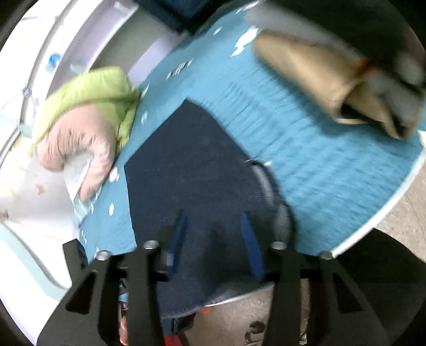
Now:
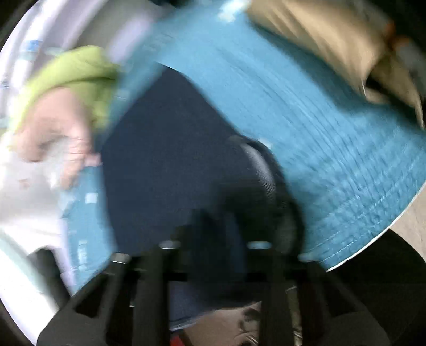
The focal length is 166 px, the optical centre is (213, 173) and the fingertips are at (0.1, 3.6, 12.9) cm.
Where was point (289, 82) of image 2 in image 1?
[285, 113]
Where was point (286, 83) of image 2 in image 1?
[282, 114]
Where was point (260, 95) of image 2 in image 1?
[263, 125]
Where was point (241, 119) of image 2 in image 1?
[251, 144]
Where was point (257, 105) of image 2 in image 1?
[261, 133]
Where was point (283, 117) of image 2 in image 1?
[282, 142]
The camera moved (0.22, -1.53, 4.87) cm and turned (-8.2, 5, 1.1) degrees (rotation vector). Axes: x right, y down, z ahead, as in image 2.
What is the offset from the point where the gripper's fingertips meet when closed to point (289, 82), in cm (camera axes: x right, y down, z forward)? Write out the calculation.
In image 1: (285, 113)
Lens distortion: too large to triangulate
Estimated depth ≈ 11.3 cm
Right of the camera ≈ 6.5 cm
Down from the camera ≈ -7.7 cm
From the fingertips = (right, down, depth) - fingertips = (6.5, -7.7, 11.3) - (0.1, 3.6, 12.9) = (6.4, -11.3, -1.6) cm
Between the fingers? no
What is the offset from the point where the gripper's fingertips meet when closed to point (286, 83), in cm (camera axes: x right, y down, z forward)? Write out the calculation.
In image 1: (282, 114)
Lens distortion: too large to triangulate
Estimated depth ≈ 11.5 cm
Right of the camera ≈ 6.2 cm
Down from the camera ≈ -7.6 cm
From the fingertips = (right, down, depth) - fingertips = (6.2, -7.6, 11.5) - (0.1, 3.6, 12.9) = (6.1, -11.2, -1.4) cm
Between the fingers? no
